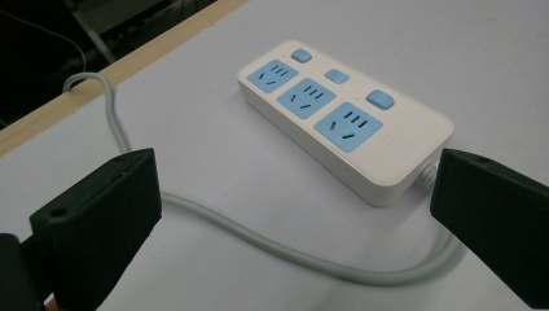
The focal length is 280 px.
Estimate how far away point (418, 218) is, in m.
0.175
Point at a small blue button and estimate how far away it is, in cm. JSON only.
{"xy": [334, 74], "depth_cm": 22.3}
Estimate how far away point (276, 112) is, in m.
0.218
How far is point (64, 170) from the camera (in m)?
0.259
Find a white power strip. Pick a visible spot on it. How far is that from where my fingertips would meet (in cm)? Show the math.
Where the fingertips would meet: at (299, 160), depth: about 11.2 cm
White power strip: at (374, 135), depth: about 18.2 cm
Forward = object depth - fingertip depth = 18.2 - 11.2 = 7.0 cm
Right of the fingertips: about 5.5 cm
Down from the fingertips: about -1.5 cm
Total distance = sqrt(forward^2 + right^2 + down^2) = sqrt(7.0^2 + 5.5^2 + (-1.5)^2) = 9.0 cm
